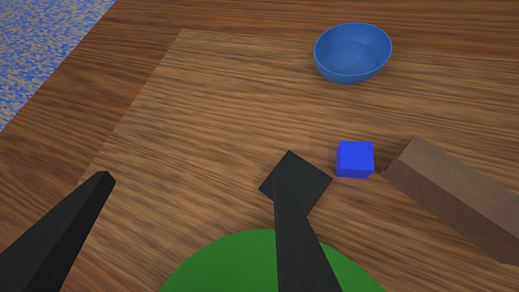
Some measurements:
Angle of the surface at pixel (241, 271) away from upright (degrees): 71°
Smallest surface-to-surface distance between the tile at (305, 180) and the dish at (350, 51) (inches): 4.3 inches
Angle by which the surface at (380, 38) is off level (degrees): 80°
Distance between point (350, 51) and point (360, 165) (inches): 7.0 inches
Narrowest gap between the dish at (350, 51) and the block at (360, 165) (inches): 3.4 inches
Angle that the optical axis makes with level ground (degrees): 63°
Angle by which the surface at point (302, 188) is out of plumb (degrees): 90°
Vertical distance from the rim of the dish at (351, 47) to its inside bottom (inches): 0.9 inches
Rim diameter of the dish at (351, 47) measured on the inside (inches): 3.5 inches
